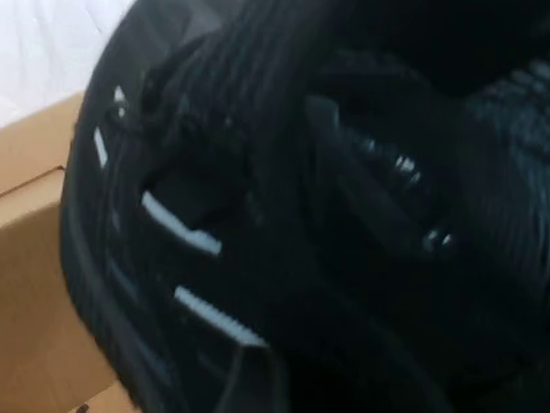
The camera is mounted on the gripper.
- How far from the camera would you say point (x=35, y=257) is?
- 35.0 centimetres
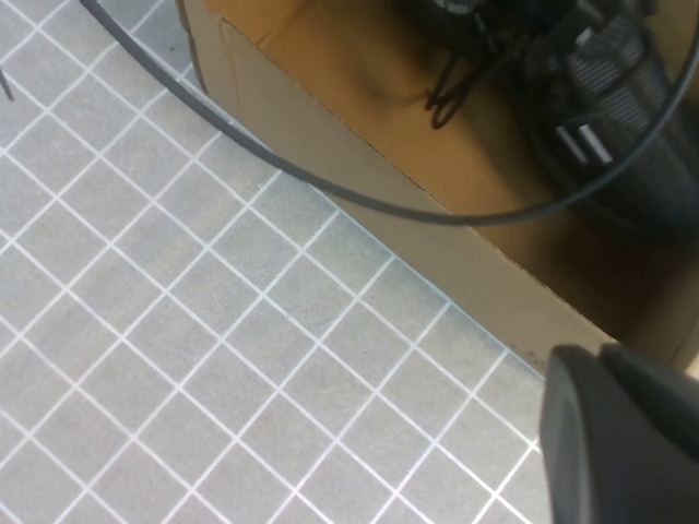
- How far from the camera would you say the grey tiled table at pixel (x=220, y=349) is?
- 41.7 centimetres
